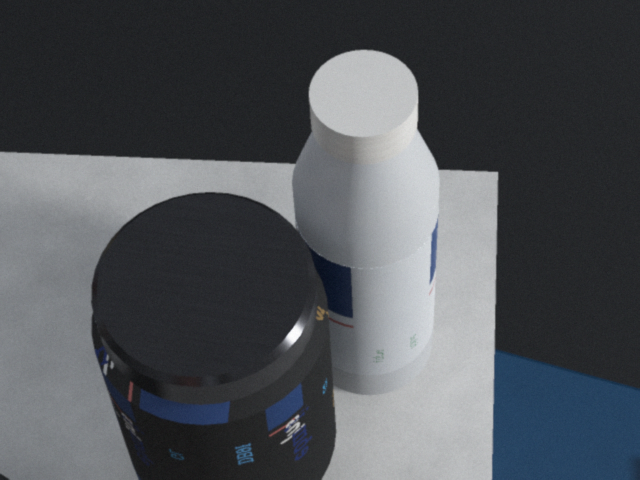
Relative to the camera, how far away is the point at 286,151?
1068 millimetres

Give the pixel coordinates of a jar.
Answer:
(215, 342)

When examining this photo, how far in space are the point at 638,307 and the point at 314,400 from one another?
2.130 feet

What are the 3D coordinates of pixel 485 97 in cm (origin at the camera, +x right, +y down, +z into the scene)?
(9.9, -8.5, 94.8)

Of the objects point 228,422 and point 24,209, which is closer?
point 228,422

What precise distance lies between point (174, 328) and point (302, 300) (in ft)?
0.120

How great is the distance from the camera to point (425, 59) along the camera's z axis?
0.937m

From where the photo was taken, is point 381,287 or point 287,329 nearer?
point 287,329

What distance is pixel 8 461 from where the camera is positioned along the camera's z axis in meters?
0.538

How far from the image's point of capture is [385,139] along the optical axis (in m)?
0.433

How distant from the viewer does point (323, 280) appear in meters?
0.490

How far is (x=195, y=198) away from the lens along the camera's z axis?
466 millimetres

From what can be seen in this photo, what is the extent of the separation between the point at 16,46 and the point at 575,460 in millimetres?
645

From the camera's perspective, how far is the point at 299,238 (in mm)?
458

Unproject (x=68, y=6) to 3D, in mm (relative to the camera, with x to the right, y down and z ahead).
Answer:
(-160, -148, 1012)

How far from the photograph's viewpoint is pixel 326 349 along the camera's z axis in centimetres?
46.9

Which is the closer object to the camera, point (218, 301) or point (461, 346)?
point (218, 301)

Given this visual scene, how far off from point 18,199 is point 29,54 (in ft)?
1.634
